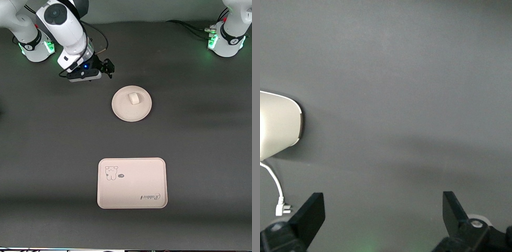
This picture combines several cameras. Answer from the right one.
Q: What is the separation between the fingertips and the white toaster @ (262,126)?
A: 13.8 inches.
